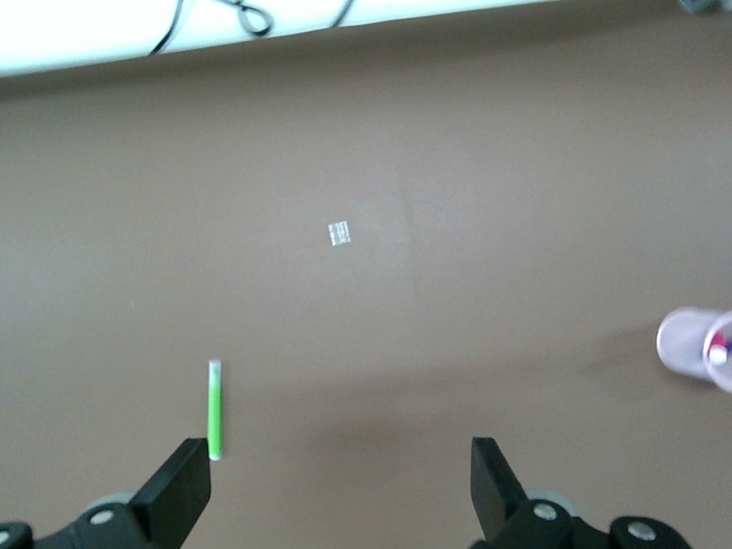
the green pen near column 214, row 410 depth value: 59.3 centimetres
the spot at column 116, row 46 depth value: 56.6 centimetres
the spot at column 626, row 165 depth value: 58.4 centimetres
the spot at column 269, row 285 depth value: 60.5 centimetres
